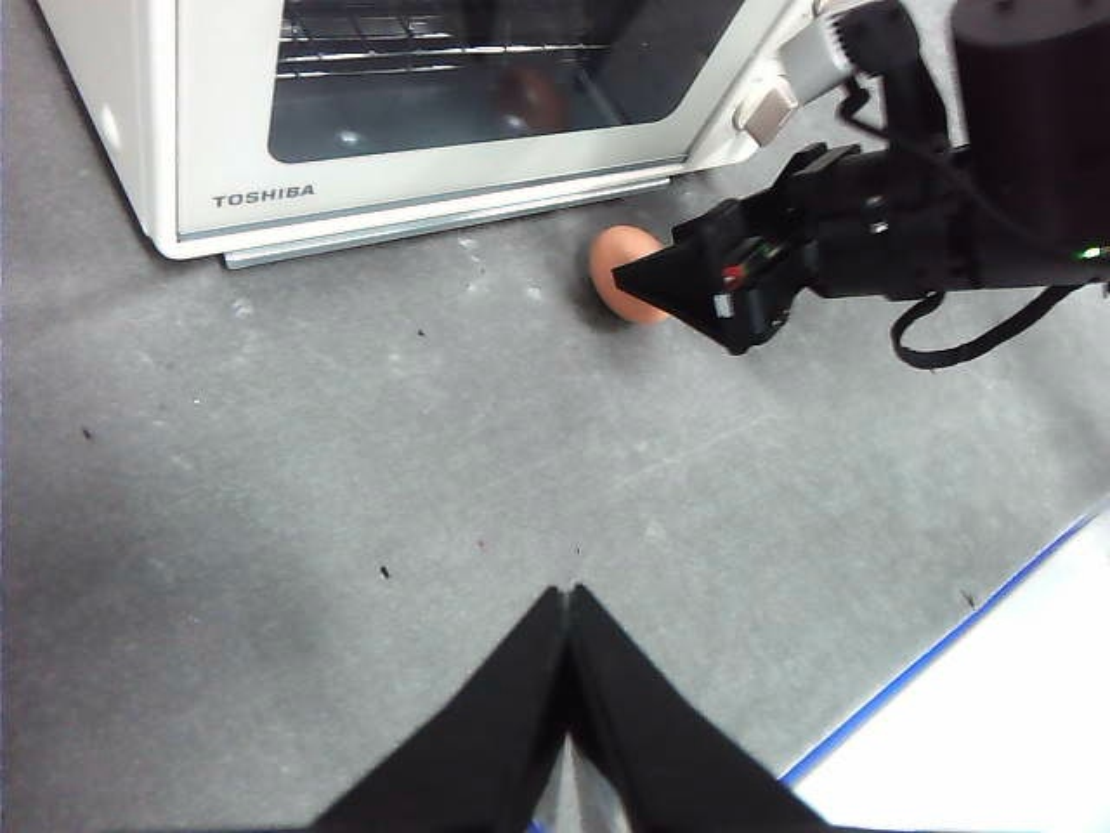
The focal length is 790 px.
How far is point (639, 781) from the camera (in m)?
0.070
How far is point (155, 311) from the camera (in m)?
0.335
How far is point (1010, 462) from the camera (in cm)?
51.5
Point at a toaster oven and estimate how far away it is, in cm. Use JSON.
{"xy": [271, 129], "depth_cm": 28.9}
